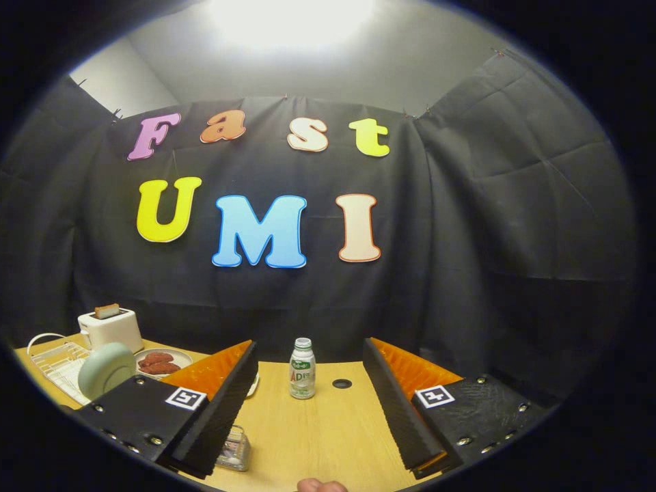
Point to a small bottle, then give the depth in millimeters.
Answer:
[302, 367], 404 millimeters

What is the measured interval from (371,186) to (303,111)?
515mm

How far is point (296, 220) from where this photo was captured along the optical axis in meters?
0.77

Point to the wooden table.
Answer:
(322, 424)

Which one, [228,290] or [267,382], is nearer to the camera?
[267,382]

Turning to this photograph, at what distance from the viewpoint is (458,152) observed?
27.82 inches

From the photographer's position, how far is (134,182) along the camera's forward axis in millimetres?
644

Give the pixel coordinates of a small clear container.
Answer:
[234,449]

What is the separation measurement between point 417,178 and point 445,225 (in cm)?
26.5

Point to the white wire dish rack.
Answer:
(57, 361)

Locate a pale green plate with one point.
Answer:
[106, 370]

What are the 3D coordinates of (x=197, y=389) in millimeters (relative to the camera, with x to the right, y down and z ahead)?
(-58, 74, 68)

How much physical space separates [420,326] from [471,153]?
2.582 ft

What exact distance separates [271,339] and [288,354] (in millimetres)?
96

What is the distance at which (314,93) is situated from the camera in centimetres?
88.7

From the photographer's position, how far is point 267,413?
1.096 ft

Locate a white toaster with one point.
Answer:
[110, 328]

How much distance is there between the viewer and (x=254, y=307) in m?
0.72

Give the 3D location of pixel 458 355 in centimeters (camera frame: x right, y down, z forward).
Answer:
(45.6, 41.9, 57.9)

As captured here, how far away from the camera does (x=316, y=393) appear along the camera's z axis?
44.1 cm

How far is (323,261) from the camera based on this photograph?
2.549ft

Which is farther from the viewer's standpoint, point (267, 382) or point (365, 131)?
point (365, 131)

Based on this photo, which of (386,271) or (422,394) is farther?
(386,271)
